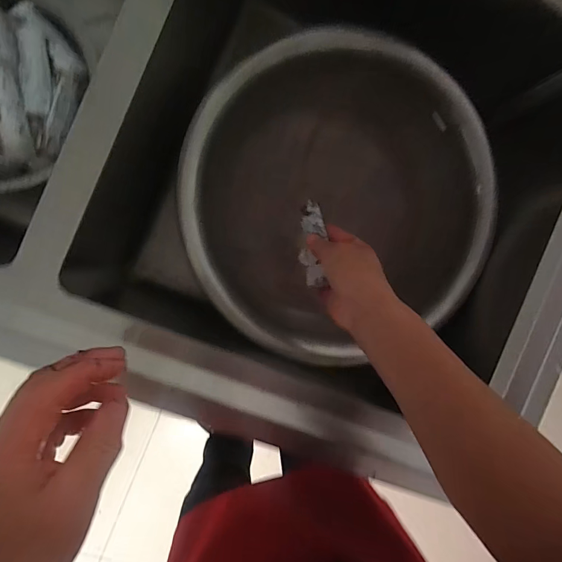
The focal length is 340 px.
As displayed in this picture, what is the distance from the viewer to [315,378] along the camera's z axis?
498 millimetres

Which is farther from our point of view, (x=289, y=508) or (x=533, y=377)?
(x=289, y=508)

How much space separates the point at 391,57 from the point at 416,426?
488 mm

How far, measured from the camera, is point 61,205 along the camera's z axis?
1.115 ft

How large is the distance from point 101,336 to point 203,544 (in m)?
0.419

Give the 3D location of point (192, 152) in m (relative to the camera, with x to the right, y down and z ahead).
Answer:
(-0.116, -0.169, 0.453)

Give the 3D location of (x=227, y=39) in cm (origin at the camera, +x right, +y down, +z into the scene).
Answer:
(-8.8, -39.7, 56.7)

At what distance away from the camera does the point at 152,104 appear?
1.667 feet

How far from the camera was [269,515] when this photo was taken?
539 mm

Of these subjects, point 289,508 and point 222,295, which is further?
point 289,508

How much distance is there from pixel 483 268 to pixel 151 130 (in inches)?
21.48

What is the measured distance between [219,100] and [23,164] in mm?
283

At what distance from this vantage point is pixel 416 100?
1.722ft

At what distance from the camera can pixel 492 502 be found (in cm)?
30.6

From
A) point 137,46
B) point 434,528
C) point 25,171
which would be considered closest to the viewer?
point 137,46

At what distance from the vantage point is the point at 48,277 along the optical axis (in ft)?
1.118

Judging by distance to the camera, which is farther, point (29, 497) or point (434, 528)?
point (434, 528)

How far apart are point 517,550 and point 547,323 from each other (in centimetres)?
26.5

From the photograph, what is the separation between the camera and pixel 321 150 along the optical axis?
60.9cm

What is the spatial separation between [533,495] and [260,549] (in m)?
0.380

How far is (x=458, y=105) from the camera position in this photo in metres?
0.502

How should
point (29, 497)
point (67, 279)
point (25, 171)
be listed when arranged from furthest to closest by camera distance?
1. point (25, 171)
2. point (67, 279)
3. point (29, 497)

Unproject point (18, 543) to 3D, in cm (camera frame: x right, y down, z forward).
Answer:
(-14.2, 14.1, 18.6)
